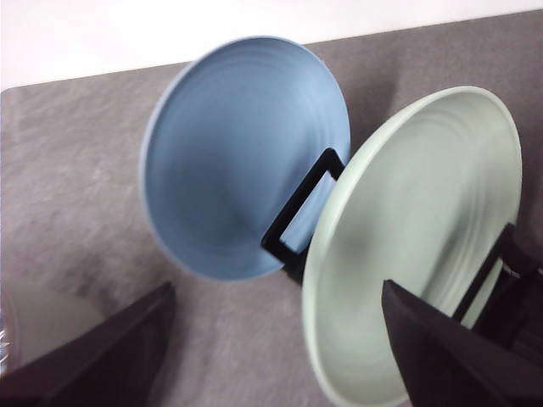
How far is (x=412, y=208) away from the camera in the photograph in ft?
0.794

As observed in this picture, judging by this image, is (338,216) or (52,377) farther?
(338,216)

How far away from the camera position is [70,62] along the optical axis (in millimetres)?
694

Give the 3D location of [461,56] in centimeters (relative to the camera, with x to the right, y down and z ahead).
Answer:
(19.7, -15.8, 41.7)

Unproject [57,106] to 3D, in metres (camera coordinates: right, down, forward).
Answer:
(-0.406, -0.176, 0.706)

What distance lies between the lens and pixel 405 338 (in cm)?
10.7

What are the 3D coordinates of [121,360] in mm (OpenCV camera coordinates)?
(-36, 36, 89)

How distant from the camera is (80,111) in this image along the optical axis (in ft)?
2.192

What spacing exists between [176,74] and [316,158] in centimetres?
35.2

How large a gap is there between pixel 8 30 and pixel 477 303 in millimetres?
793

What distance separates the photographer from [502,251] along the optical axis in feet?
0.844

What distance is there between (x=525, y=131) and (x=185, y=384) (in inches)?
15.74

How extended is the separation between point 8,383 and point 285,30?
51.9 cm

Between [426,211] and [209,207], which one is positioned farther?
[209,207]

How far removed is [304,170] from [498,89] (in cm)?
21.1

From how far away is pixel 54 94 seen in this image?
0.729 meters

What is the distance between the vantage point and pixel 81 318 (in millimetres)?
383

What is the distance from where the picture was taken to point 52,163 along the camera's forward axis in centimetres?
63.0

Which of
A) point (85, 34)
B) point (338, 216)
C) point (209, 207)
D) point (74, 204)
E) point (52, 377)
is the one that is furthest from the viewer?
point (85, 34)

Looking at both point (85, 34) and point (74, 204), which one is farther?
point (85, 34)

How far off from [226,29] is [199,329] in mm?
398

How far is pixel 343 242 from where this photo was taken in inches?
7.79

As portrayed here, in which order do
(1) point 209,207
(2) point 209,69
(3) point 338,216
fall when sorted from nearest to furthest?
(3) point 338,216
(2) point 209,69
(1) point 209,207
